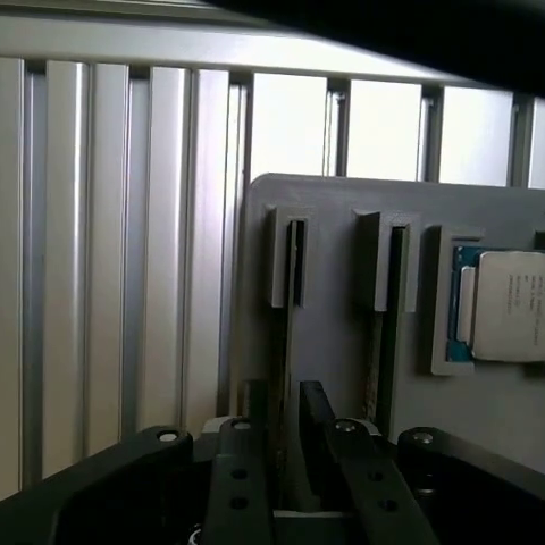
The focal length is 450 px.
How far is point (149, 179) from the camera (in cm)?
17.9
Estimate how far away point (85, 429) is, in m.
0.18
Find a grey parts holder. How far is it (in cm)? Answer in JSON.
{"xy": [366, 334], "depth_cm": 18.1}
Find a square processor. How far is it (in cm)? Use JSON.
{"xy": [514, 305], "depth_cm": 17.0}
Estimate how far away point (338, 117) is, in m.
0.18
